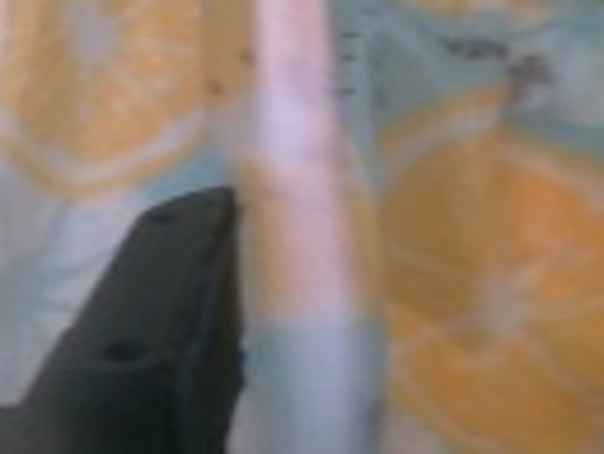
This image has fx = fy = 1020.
Quick one: depth of the spot at pixel [156, 283] (centimeters)? Leave out the unit.
8

Going by depth from the camera, is the spot at pixel [414, 329] the nearer one relative to the spot at pixel [367, 2]? Yes or no?
yes

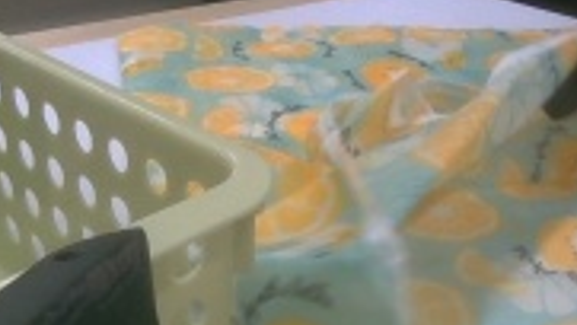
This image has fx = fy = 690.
Quick one: depth of the spot at pixel [231, 135] (centimeters)? Leave out the unit.
36

Going by depth from the camera, is the spot at pixel [94, 11] the nearer one relative to the spot at pixel [141, 170]? Yes or no?
no

